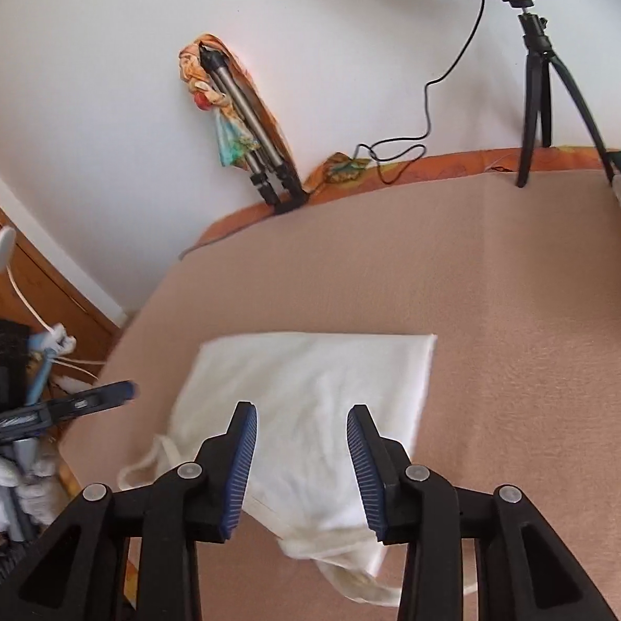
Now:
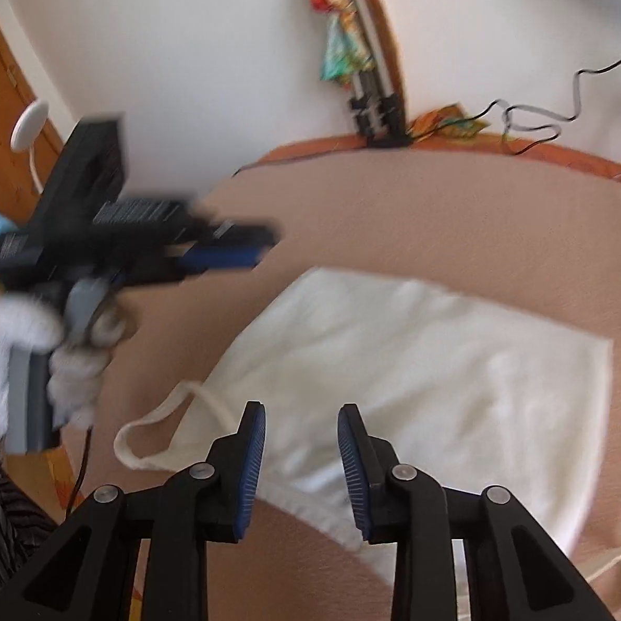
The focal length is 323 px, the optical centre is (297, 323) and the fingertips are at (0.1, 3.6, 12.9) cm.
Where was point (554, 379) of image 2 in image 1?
[368, 380]
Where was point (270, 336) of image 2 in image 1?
[196, 393]
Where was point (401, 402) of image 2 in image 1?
[266, 429]
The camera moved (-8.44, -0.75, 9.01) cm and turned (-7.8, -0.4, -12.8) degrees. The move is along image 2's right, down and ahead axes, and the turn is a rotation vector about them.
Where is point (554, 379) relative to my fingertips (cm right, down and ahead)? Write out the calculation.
Same point in image 1: (368, 380)
Lens distortion: too large to triangulate
Depth ≈ 12.0 cm
Right of the camera ≈ 12.7 cm
Down from the camera ≈ 2.8 cm
Offset = (right, down, depth) − fingertips = (12.7, 2.8, 12.0) − (0.1, 3.6, 12.9) = (12.6, -0.8, -0.9) cm
Would closing now pinch that exact spot? no
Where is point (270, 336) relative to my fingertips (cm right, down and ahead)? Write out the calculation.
Same point in image 1: (196, 393)
Lens distortion: too large to triangulate
Depth ≈ 19.6 cm
Right of the camera = (x − centre x) × depth ÷ focal length = (270 − 297) × 19.6 ÷ 323 = -1.6 cm
Down from the camera = (y − centre y) × depth ÷ focal length = (336 − 323) × 19.6 ÷ 323 = 0.8 cm
Offset = (right, down, depth) − fingertips = (-1.6, 0.8, 19.6) − (0.1, 3.6, 12.9) = (-1.7, -2.8, 6.7) cm
Would closing now pinch that exact spot? no
